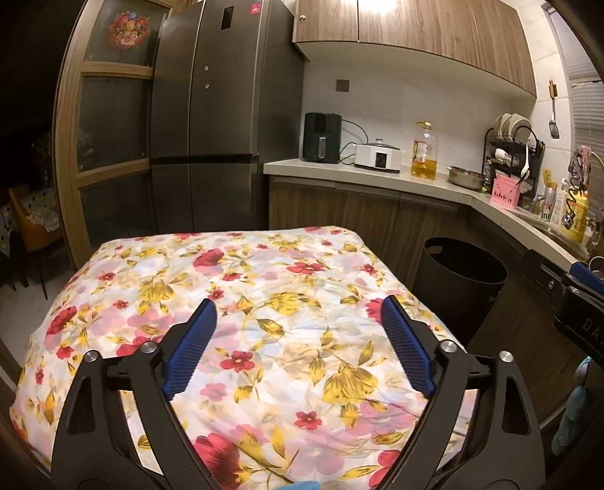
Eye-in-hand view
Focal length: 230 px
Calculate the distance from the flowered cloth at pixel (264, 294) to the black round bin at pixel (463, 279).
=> 36.4cm.
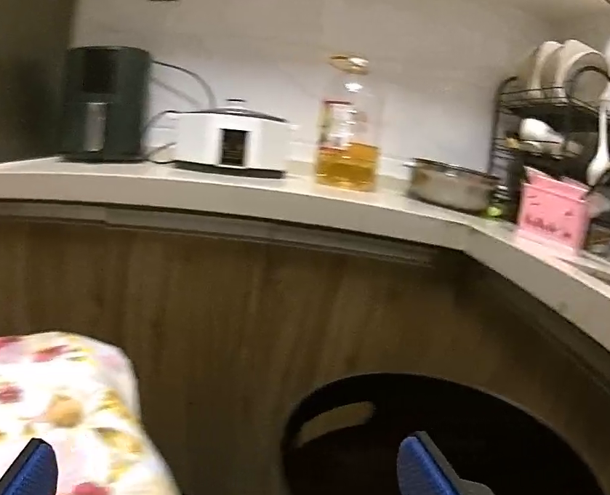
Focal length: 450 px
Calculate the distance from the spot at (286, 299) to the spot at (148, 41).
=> 91.3cm.
